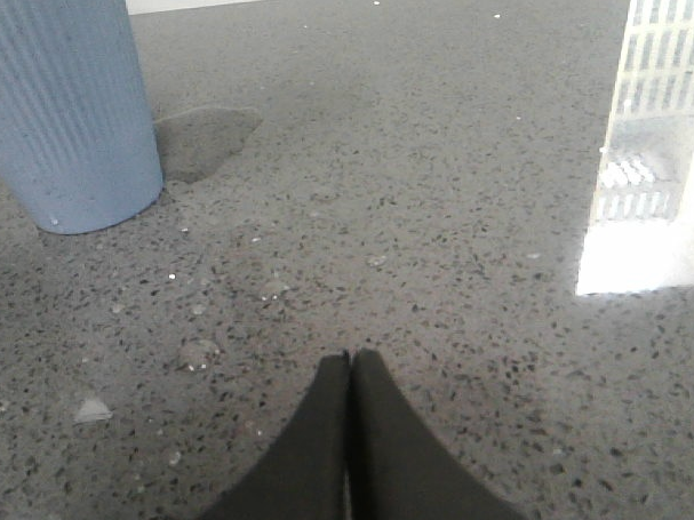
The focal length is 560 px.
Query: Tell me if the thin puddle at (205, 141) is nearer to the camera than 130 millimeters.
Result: no
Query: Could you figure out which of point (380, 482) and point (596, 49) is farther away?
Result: point (596, 49)
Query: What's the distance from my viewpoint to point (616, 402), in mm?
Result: roughly 145 millimeters
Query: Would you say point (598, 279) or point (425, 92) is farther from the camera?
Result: point (425, 92)
